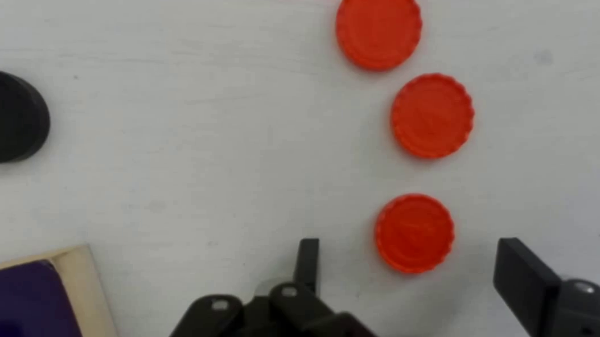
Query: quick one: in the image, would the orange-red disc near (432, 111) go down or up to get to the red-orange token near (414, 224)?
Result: down
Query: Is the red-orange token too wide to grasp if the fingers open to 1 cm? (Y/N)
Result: Y
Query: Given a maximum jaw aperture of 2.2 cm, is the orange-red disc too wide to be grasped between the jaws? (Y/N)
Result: Y
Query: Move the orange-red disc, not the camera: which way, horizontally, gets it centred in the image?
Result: left
